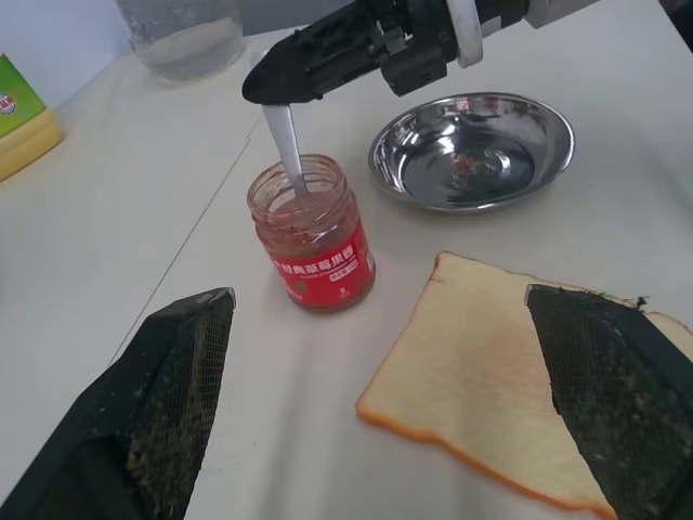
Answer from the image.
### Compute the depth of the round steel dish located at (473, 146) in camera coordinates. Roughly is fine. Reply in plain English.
About 32cm.

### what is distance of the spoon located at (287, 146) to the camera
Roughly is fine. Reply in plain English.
Roughly 22cm from the viewpoint.

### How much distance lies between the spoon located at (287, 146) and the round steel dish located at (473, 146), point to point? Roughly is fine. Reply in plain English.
~16cm

